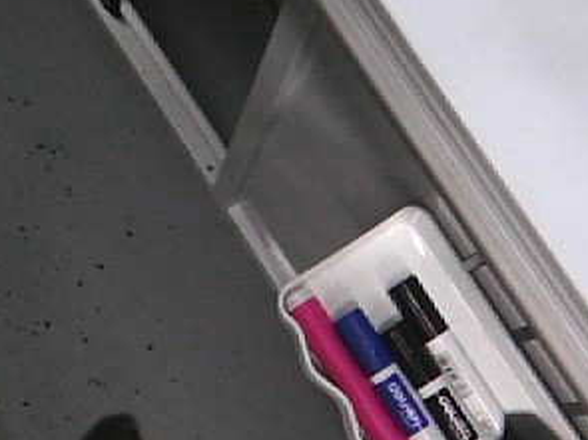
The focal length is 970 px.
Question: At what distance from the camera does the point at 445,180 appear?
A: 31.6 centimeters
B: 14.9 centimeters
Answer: A

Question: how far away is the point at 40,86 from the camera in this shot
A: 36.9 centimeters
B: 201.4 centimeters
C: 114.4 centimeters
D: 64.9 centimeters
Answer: C

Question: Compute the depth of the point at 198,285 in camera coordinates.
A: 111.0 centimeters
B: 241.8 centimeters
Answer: A

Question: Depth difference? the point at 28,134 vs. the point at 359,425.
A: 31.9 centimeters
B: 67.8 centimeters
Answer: B

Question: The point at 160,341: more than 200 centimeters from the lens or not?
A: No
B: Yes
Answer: A

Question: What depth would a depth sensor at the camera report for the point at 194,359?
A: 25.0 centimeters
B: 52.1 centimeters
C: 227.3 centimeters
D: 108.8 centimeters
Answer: D

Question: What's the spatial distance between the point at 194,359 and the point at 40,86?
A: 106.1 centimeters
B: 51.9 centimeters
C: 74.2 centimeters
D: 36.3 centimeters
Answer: D

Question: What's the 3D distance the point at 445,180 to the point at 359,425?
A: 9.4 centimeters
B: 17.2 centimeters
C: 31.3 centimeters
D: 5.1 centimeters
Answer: B

